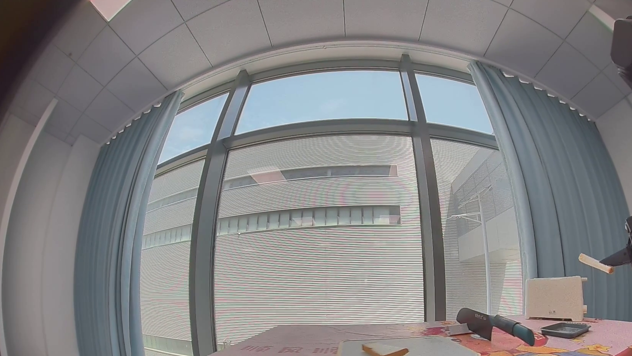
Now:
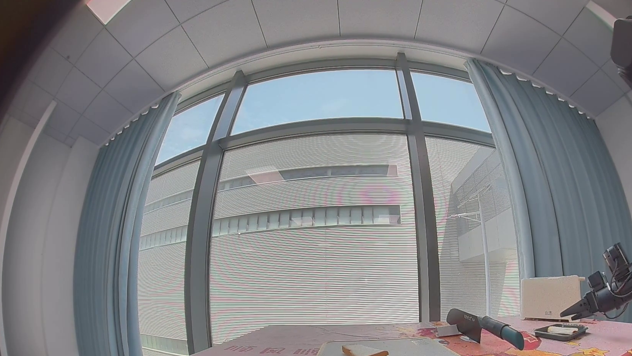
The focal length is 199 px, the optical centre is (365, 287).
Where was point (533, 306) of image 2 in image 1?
[537, 306]
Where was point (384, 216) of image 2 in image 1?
[384, 216]
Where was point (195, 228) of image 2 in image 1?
[199, 227]
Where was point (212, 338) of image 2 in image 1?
[215, 339]
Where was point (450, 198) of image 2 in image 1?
[449, 199]
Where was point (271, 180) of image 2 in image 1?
[271, 180]
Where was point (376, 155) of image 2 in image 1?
[379, 156]
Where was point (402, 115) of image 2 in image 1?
[407, 117]
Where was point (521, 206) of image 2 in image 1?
[522, 208]
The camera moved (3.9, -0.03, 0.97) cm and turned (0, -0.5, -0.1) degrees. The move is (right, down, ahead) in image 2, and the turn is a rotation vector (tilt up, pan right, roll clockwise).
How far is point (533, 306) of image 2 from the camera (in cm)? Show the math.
In image 1: (537, 306)
Lens distortion: too large to triangulate
Depth ≈ 60.9 cm
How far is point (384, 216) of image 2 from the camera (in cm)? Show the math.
In image 1: (384, 216)
Lens distortion: small
With the camera's turn undone = (384, 216) rotated by (0, 0.5, 0.1) degrees = (386, 216)
Disparity in x = 386 - 384 = 2 px, too small to triangulate
Depth ≈ 122.3 cm
